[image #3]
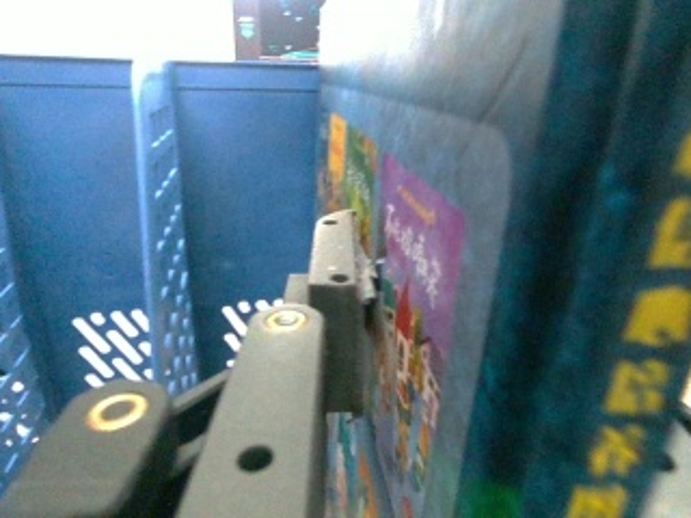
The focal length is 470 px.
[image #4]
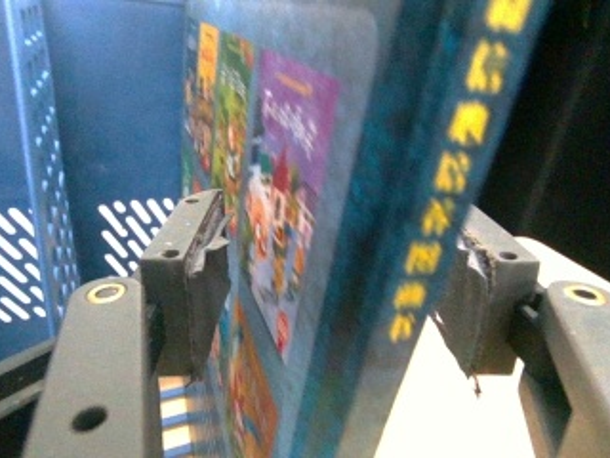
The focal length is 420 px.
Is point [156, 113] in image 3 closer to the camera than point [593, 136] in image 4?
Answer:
Yes
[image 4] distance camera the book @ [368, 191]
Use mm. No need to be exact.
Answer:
58 mm
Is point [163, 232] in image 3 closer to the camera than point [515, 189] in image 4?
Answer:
Yes
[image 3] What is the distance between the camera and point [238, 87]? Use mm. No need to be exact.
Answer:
245 mm
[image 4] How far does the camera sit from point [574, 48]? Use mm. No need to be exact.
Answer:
1281 mm
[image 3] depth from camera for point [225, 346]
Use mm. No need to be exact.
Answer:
299 mm
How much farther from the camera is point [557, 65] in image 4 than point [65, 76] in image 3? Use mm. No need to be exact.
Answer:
1100 mm
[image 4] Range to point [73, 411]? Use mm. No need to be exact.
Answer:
50 mm
